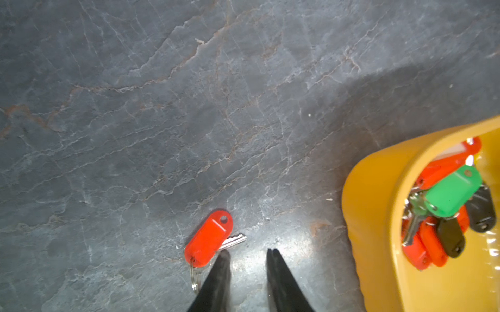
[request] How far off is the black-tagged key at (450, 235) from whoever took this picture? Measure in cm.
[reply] around 15.0 cm
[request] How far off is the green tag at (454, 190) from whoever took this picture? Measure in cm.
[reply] around 14.3 cm
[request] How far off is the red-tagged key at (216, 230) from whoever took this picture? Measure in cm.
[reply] around 14.5 cm
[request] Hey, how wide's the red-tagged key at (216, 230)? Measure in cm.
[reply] around 2.2 cm
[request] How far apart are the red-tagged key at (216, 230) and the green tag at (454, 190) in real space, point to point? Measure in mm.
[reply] around 198 mm
